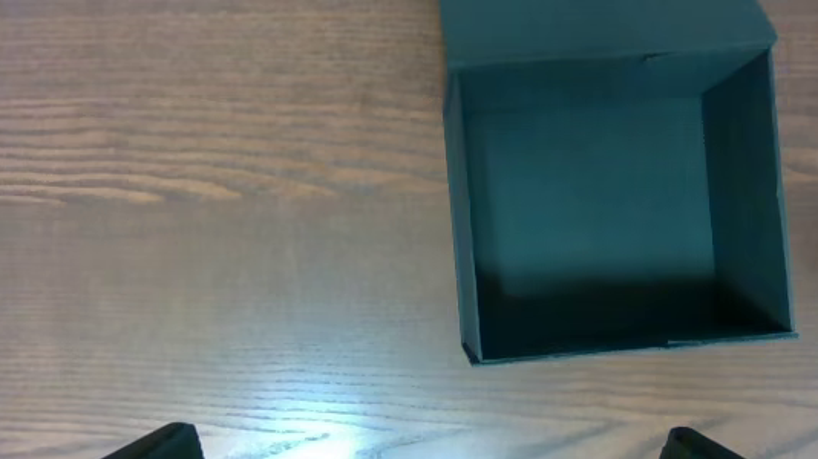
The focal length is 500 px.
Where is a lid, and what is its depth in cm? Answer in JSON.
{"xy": [500, 31], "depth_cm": 30.8}
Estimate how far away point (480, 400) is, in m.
0.380
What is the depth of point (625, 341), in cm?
32.8
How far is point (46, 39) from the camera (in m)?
0.377
